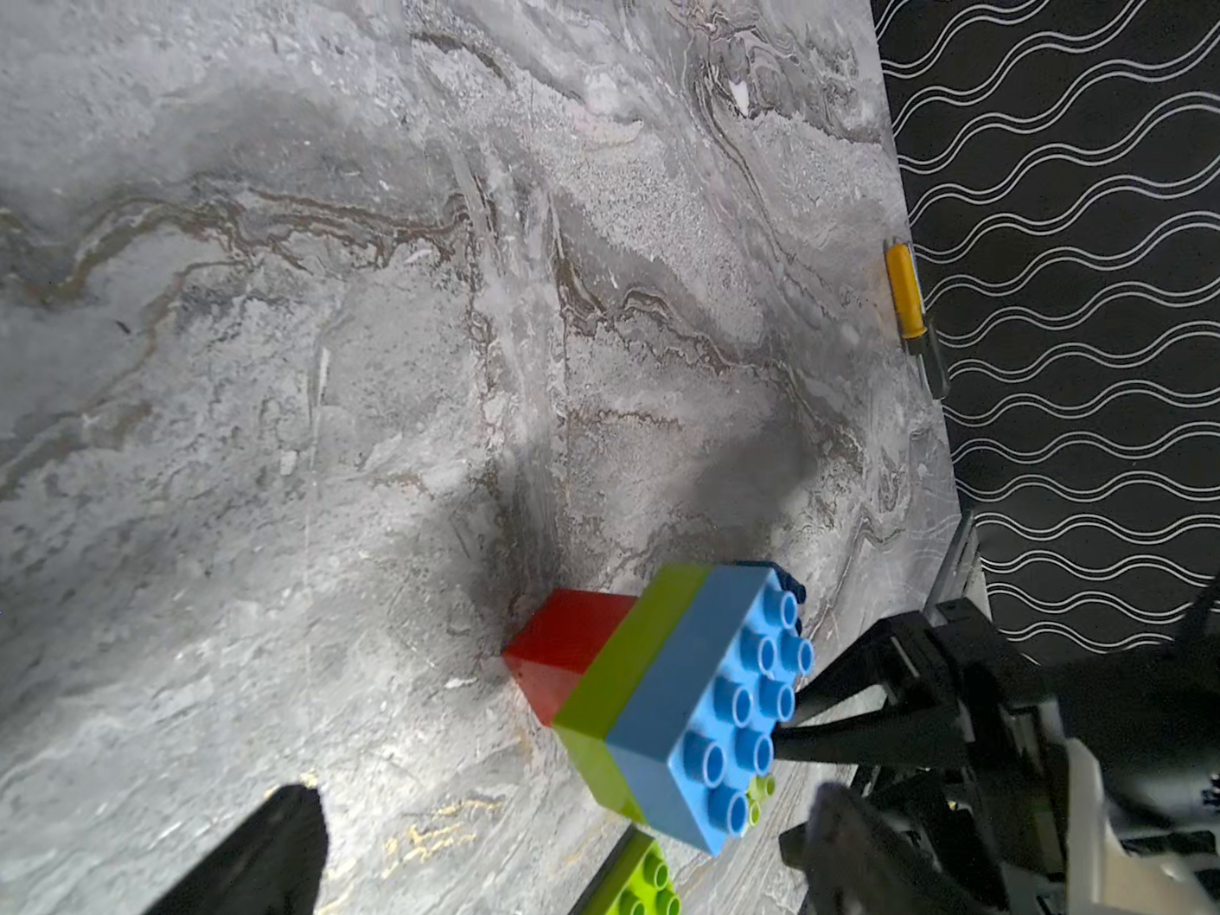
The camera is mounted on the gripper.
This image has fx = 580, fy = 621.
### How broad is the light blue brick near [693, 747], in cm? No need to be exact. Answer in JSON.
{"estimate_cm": 4}

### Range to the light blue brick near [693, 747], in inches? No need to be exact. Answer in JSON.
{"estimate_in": 5}

